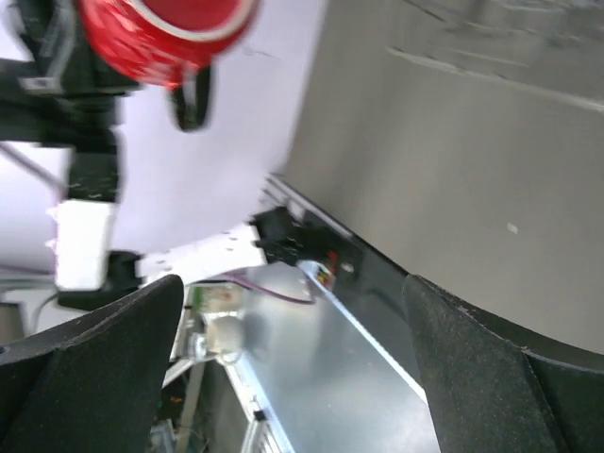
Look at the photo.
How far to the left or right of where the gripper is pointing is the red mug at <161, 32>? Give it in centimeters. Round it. left 6
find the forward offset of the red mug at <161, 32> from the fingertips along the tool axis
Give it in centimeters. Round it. 10
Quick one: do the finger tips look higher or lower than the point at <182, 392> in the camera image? higher
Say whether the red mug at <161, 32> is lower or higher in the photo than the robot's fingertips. higher
